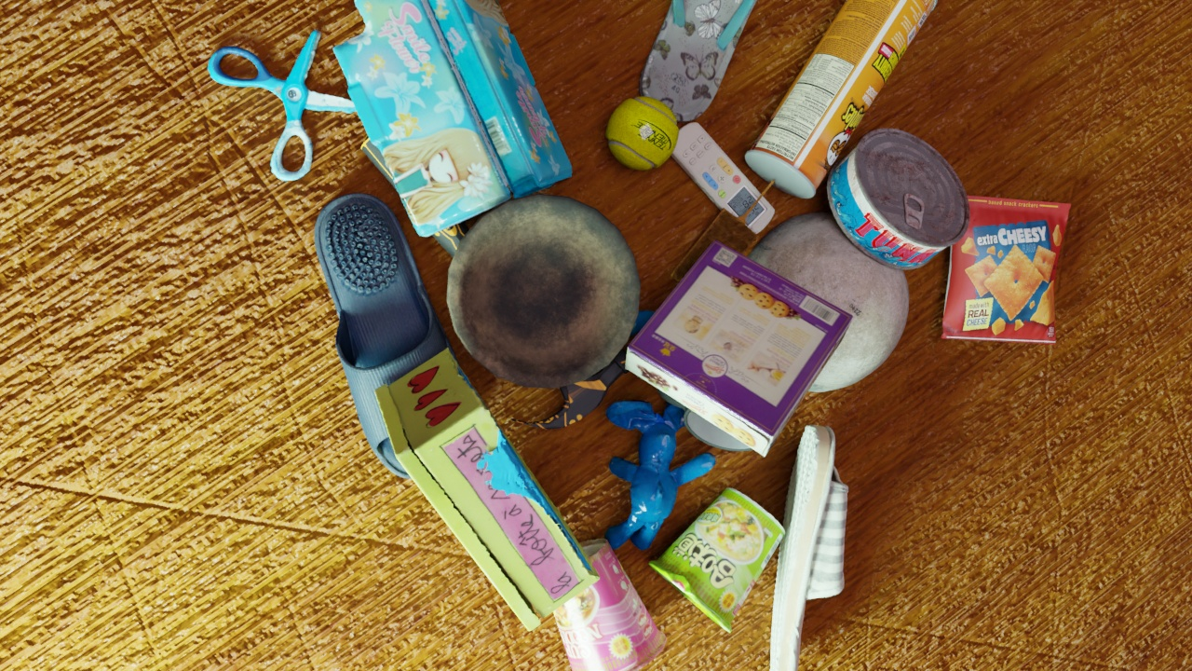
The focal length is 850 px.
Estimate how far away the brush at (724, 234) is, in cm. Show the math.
Edges: (673, 279), (774, 181)
Physical size across the view: about 13.5 cm
Size in the image = sqrt((774 - 673)^2 + (279 - 181)^2) = 141 px
Depth = focal length * physical size / size in the image = 850 * 13.5 / 141 = 81.4 cm
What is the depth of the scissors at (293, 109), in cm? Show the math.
Edges: (222, 47), (304, 175)
Physical size across the view: about 13.4 cm
Size in the image = sqrt((304 - 222)^2 + (175 - 47)^2) = 152 px
Depth = focal length * physical size / size in the image = 850 * 13.4 / 152 = 74.9 cm
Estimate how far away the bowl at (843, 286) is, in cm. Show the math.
Edges: (800, 214), (871, 373)
Physical size across the view: about 16.7 cm
Size in the image = sqrt((871 - 800)^2 + (373 - 214)^2) = 174 px
Depth = focal length * physical size / size in the image = 850 * 16.7 / 174 = 81.6 cm
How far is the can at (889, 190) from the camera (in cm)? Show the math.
Edges: (859, 140), (959, 240)
Physical size across the view: about 13.4 cm
Size in the image = sqrt((959 - 859)^2 + (240 - 140)^2) = 141 px
Depth = focal length * physical size / size in the image = 850 * 13.4 / 141 = 80.8 cm
